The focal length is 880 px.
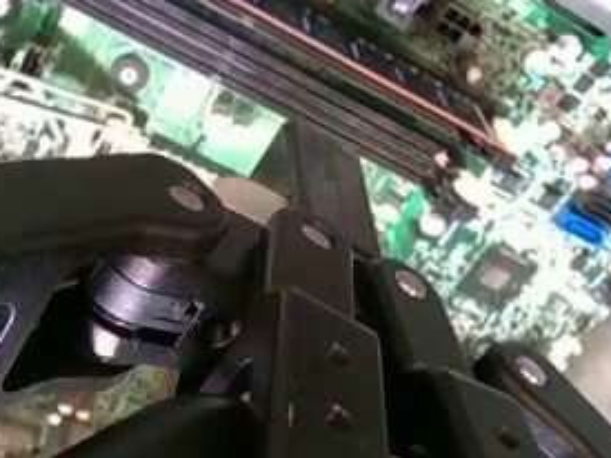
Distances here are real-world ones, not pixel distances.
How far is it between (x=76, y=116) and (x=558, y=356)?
0.647 ft

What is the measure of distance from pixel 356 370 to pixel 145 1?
0.615 feet

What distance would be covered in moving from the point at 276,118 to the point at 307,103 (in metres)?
0.014

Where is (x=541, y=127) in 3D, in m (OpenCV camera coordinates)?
(0.076, -0.033, 0.287)

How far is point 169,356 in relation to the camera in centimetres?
11.2

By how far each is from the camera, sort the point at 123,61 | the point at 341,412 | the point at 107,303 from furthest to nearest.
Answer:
1. the point at 123,61
2. the point at 107,303
3. the point at 341,412

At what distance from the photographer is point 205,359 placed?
11.3cm

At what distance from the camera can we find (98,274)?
0.108 m

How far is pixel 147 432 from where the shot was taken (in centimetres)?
7.9

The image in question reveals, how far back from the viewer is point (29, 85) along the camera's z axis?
26.1 cm

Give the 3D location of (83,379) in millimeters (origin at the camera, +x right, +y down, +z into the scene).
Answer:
(-27, 18, 105)

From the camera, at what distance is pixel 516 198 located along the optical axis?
302mm

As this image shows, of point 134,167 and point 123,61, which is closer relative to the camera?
point 134,167

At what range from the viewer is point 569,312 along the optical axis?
0.329 metres

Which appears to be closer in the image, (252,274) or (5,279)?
(5,279)

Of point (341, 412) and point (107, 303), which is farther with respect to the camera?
point (107, 303)

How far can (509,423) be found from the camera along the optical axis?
95 millimetres

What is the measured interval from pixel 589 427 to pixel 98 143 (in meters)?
0.188

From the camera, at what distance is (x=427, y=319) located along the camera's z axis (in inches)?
4.72

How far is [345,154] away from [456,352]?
53mm

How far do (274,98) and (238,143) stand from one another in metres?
0.022

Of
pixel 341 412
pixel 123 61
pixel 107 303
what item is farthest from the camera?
pixel 123 61

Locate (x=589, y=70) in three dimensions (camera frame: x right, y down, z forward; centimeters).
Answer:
(8.9, -5.0, 27.7)
